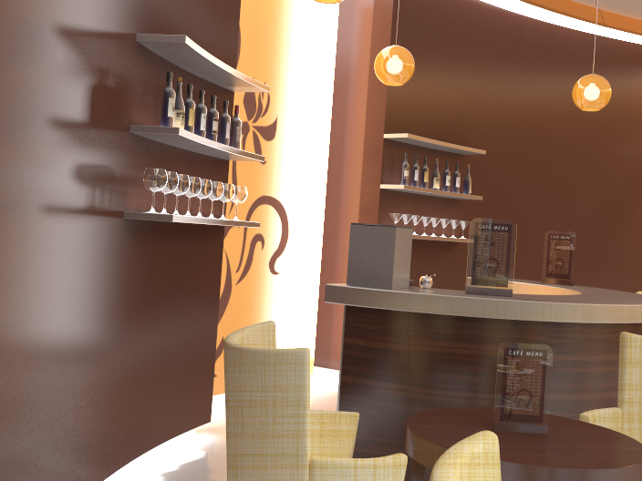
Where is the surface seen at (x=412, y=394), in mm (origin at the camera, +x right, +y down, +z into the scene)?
(475, 797, 4215)

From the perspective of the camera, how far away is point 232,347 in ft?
8.79

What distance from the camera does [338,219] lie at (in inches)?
323

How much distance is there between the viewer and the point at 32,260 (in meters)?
2.81

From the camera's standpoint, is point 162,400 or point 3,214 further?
point 162,400

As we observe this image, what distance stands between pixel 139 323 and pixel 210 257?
3.07 feet

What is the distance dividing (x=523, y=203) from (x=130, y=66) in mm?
5669

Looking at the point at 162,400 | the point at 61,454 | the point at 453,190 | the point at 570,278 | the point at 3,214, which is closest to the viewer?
the point at 3,214

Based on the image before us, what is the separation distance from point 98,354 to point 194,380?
4.40 feet

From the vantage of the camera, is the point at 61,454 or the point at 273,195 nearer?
the point at 61,454

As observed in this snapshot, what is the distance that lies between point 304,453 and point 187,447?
2.64 m

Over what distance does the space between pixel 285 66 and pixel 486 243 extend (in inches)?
131

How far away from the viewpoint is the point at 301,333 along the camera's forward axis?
299 inches

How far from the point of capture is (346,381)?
434 cm

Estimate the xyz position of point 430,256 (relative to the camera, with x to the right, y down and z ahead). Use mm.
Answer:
(1052, 152, 7760)

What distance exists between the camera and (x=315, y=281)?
7.74 meters

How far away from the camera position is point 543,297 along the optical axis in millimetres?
4540

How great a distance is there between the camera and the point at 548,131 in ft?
28.8

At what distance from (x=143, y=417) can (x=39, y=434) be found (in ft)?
4.41

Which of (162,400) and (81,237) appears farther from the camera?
(162,400)

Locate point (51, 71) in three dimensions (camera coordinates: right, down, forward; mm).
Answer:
(-961, -604, 2865)

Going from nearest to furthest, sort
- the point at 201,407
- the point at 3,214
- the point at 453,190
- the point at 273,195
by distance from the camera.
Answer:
the point at 3,214
the point at 201,407
the point at 273,195
the point at 453,190

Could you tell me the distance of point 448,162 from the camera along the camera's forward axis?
7641mm
